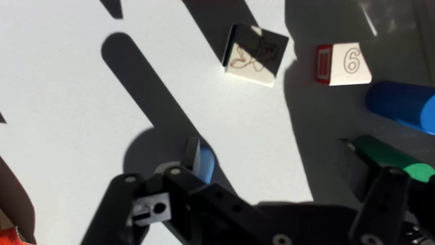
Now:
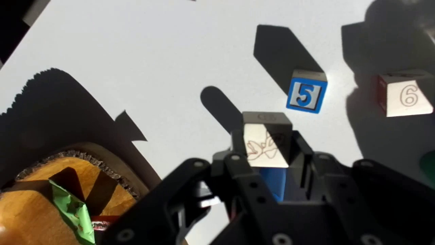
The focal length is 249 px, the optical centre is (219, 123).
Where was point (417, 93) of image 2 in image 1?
[359, 58]
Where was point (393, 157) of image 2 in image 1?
[325, 144]
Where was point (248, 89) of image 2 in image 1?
[173, 49]
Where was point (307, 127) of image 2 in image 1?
[241, 105]
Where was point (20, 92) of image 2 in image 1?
out of view
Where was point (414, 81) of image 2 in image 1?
[357, 44]
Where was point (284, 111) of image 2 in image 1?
[216, 82]
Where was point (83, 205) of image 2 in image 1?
out of view
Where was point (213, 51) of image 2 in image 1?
out of view
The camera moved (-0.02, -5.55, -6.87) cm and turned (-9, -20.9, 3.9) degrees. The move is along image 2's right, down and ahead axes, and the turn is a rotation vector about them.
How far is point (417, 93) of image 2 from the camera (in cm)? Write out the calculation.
Same point in image 1: (359, 58)
Lens distortion: small
Without the rotation = (359, 58) rotated by (9, 20.9, -3.9) degrees = (529, -39)
Parallax in y = -39 - 93 = -132 px
Pixels from centre = -39 - 123 = -162 px
Depth = (focal length * move down - pixels from centre * move ahead) / parallax = (249 * (-5.55) - (-162) * (-6.87)) / (-132) = (-1381.95 - 1112.94) / (-132) = -2494.89 / (-132) = 18.9 cm
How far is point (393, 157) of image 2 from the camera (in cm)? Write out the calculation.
Same point in image 1: (325, 144)
Lens distortion: small
Without the rotation = (325, 144) rotated by (9, 20.9, -3.9) degrees = (460, 92)
Parallax in x = 460 - 393 = 67 px
Pixels from centre = 460 - 219 = 241 px
Depth = (focal length * move right - pixels from centre * move ahead) / parallax = (249 * (-0.02) - 241 * (-6.87)) / 67 = (-4.98 - (-1655.67)) / 67 = 1650.69 / 67 = 24.6 cm
